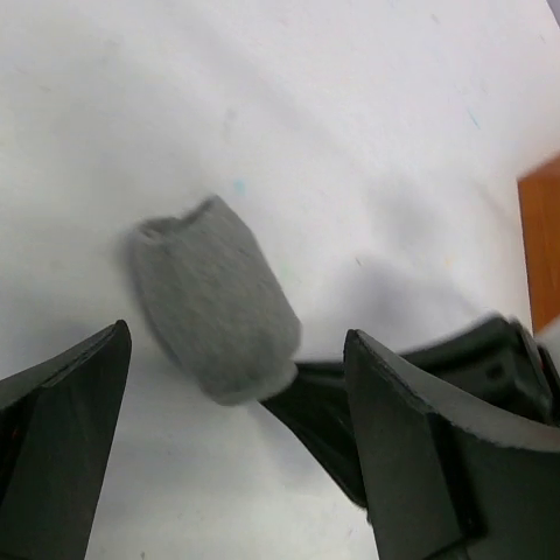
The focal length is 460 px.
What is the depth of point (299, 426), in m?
0.227
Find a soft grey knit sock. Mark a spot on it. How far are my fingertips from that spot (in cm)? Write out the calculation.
Where the fingertips would meet: at (236, 337), depth ≈ 14.9 cm
Soft grey knit sock: at (214, 302), depth ≈ 18.7 cm
Ahead = object depth - fingertip depth = 18.7 - 14.9 = 3.8 cm
Right of the fingertips ≈ -1.1 cm
Down from the fingertips ≈ -1.0 cm
Total distance = √(ahead² + right² + down²) = √(3.8² + (-1.1)² + (-1.0)²) = 4.1 cm
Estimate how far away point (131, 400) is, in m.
0.214
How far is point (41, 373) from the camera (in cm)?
10.0
